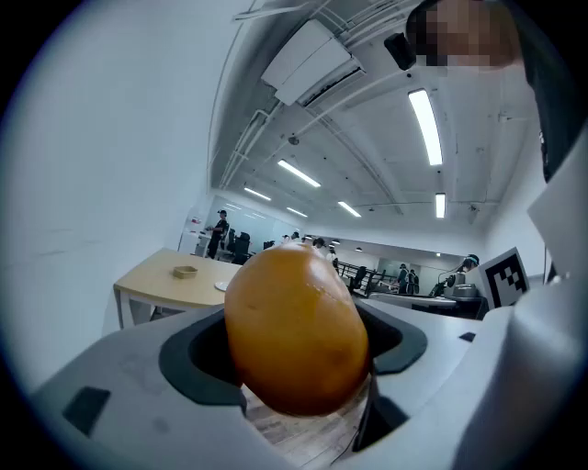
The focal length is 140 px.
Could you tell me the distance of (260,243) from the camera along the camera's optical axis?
5.954 m

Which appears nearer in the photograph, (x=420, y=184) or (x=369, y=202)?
(x=420, y=184)

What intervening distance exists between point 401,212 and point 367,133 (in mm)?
3444

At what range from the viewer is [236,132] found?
264.4cm

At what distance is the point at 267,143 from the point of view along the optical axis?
3.226 m

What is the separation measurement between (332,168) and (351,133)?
4.819ft

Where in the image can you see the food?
[295,330]

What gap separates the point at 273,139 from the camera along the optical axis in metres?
2.982

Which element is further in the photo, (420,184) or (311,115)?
(420,184)

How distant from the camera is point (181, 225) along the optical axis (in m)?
1.781

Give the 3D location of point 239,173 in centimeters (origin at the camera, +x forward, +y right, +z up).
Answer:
(538.1, -235.5, 265.5)

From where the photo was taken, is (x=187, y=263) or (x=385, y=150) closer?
(x=187, y=263)

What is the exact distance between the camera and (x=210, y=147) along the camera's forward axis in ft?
5.422

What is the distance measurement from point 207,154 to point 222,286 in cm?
194.2

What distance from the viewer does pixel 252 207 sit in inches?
227.04

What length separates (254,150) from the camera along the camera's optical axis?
365.6cm

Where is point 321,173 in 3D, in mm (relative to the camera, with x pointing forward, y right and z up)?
(4023, 810, 1893)

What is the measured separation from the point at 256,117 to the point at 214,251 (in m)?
3.656
